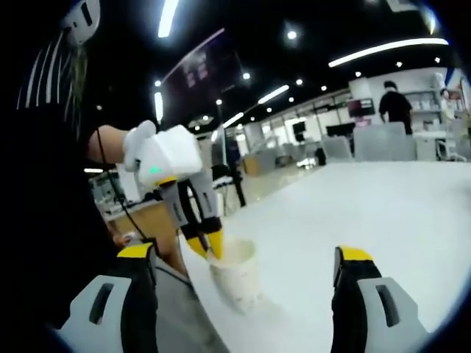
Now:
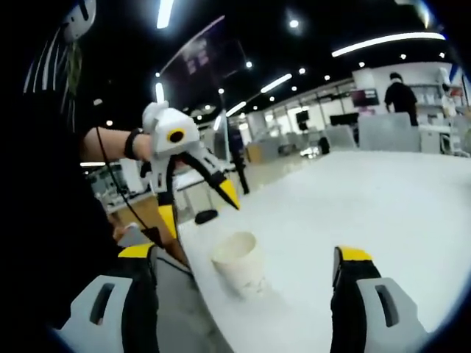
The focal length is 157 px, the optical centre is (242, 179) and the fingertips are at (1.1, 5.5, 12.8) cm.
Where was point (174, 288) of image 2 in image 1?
[173, 297]
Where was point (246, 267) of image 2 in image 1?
[245, 274]
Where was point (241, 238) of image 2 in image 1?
[240, 245]
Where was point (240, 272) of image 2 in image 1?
[239, 279]
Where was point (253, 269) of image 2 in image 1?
[252, 277]
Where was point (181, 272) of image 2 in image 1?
[180, 282]
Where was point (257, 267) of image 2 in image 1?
[256, 275]
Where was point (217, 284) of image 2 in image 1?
[216, 292]
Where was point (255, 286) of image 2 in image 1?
[253, 295]
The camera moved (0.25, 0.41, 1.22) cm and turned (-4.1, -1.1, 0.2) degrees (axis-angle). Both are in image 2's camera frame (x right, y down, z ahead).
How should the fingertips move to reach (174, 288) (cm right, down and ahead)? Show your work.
Match in image 1: (173, 297)
Lens distortion: too large to triangulate
Depth ≈ 21.9 cm
Right of the camera ≈ -12.9 cm
Down from the camera ≈ 20.5 cm
Offset = (right, down, depth) - fingertips = (-12.9, 20.5, 21.9) - (1.1, 5.5, 12.8) = (-14.0, 15.0, 9.1) cm
Between the fingers? no
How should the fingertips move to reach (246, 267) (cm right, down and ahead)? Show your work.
Match in image 1: (245, 274)
Lens distortion: too large to triangulate
Depth ≈ 18.1 cm
Right of the camera ≈ 0.4 cm
Down from the camera ≈ 11.5 cm
Offset = (right, down, depth) - fingertips = (0.4, 11.5, 18.1) - (1.1, 5.5, 12.8) = (-0.7, 6.0, 5.3) cm
Between the fingers? no
